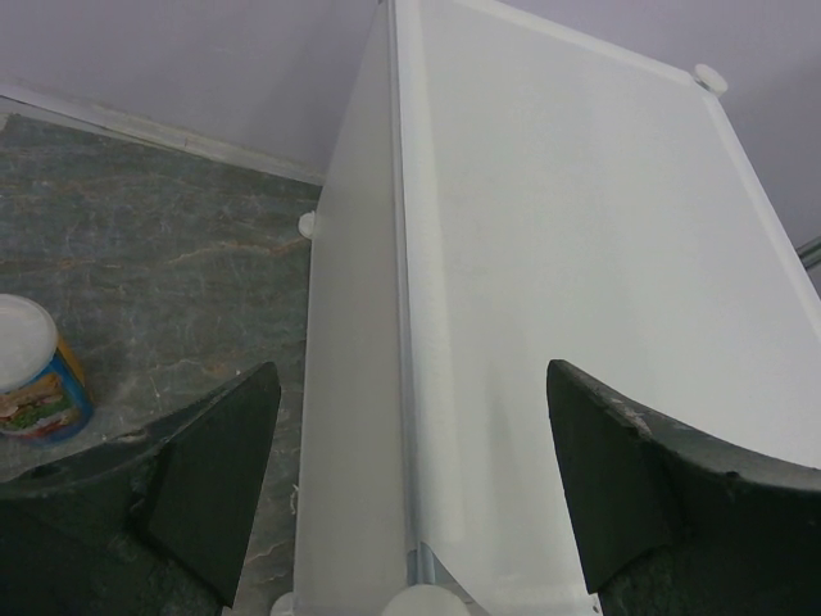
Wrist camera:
Operator: What's the distance from the claw tips to the colourful can at (44, 394) (centimetres)? No need to be exact.
Robot: 32 centimetres
Operator: Test item: indicate whether the white lid at (27, 326) is located left or right of the gripper.
Robot: left
Operator: What's the approach distance from the fingertips to the white lid at (27, 326) (centimetres)? No need to be exact.
Robot: 11 centimetres
